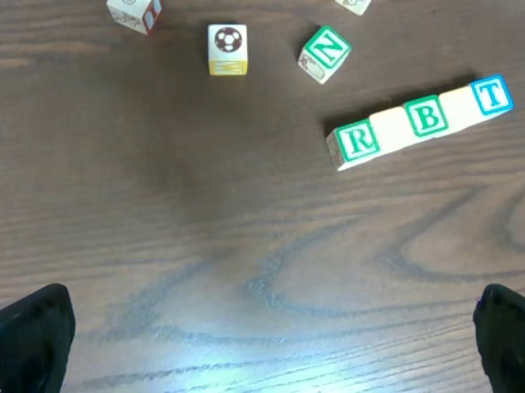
(1) In a straight line, how far is the green-faced cube seen at (x=326, y=51) from the fingertips (inches)? Round it.
Solution: Around 11 in.
(2) The gripper needs to line up with the ball block seen at (x=133, y=3); what side-to-side move does that take (inches)? Round it.
Solution: 4 in left.
(3) How far does the TCP still need to travel forward to reach the level of the ball block seen at (x=133, y=3) (inches)? Round it.
Solution: Around 11 in.
(4) Figure out if the end effector must move up or down in its own image frame to point at the ball block seen at (x=133, y=3).
Solution: Up.
